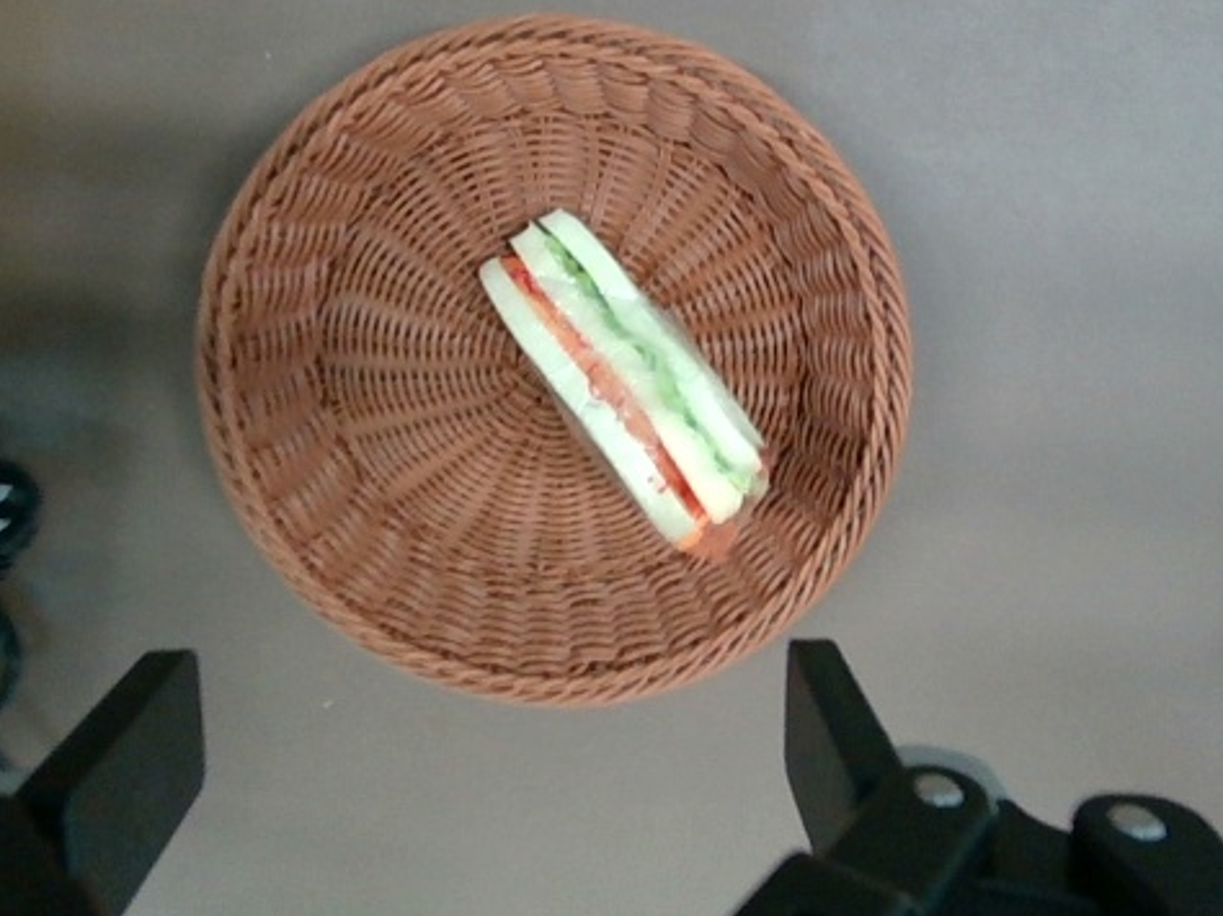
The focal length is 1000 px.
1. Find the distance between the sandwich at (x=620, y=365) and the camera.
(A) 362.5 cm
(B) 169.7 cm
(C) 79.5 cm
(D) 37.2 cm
(D) 37.2 cm
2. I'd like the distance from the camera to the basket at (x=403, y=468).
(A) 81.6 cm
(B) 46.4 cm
(B) 46.4 cm
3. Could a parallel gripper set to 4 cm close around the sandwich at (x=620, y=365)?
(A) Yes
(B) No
(B) No
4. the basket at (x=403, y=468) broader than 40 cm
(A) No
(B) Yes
(A) No
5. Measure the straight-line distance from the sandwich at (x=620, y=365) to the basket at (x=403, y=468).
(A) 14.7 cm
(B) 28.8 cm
(A) 14.7 cm
